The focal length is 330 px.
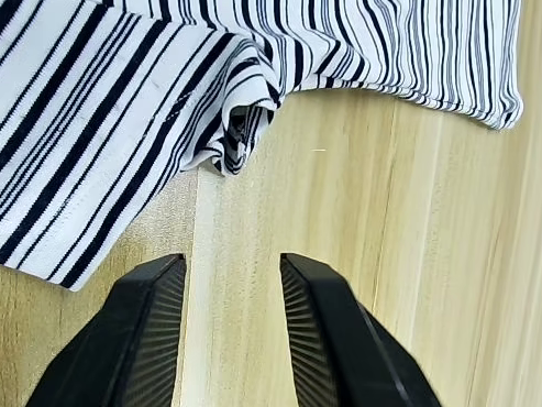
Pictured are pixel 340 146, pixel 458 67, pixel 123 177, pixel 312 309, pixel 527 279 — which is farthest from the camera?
pixel 527 279

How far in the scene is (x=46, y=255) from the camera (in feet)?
0.334

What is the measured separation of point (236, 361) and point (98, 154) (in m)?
0.108

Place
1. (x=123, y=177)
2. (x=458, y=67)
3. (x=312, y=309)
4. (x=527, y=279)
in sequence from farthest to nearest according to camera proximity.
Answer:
(x=527, y=279) > (x=458, y=67) > (x=123, y=177) > (x=312, y=309)

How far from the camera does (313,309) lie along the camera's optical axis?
0.215 feet

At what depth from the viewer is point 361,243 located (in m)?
0.197

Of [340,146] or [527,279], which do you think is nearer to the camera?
[340,146]

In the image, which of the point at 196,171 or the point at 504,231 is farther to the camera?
the point at 504,231

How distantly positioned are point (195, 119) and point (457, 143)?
0.638 ft

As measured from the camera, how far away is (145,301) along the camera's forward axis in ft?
0.210

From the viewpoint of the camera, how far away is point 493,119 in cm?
26.2

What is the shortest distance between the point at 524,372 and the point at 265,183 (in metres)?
0.359

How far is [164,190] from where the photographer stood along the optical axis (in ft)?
0.413

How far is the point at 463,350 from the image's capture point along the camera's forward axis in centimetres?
26.6

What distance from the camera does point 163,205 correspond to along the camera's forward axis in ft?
0.415

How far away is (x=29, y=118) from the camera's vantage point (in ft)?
0.325

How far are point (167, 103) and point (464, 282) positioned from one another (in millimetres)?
249

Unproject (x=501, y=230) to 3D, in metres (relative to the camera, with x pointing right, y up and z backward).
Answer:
(0.186, -0.023, -0.289)

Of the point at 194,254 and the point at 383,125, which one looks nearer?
the point at 194,254

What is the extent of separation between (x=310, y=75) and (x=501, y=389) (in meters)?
0.337

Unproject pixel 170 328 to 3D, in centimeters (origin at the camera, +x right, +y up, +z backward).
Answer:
(-2.6, -3.2, -8.1)

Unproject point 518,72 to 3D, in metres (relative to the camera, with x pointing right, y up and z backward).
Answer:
(0.188, 0.099, -0.286)

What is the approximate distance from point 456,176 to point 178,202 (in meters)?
0.201
